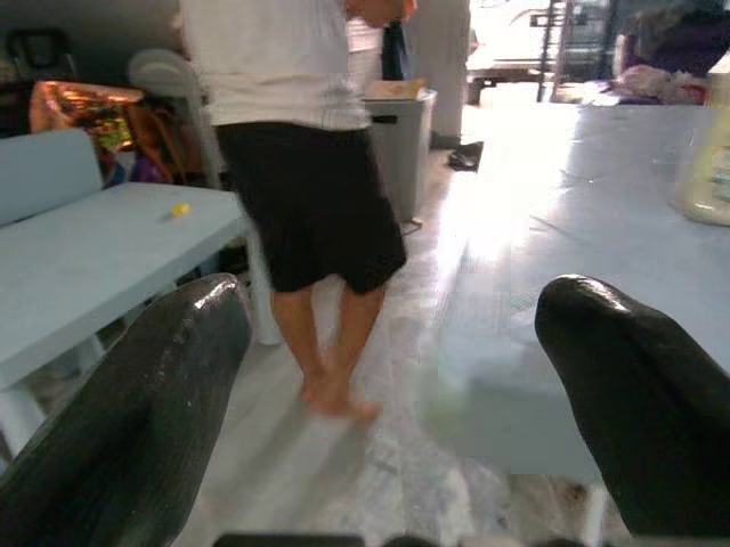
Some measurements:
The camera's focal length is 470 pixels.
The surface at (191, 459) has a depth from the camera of 73 mm.
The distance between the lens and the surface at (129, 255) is 940 mm.
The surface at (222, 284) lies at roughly 92 mm from the camera.
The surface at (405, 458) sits 1032 mm from the camera.
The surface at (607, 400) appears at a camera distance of 78 mm.
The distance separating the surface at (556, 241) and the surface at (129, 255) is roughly 877 mm.
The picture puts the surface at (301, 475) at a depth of 995 mm.
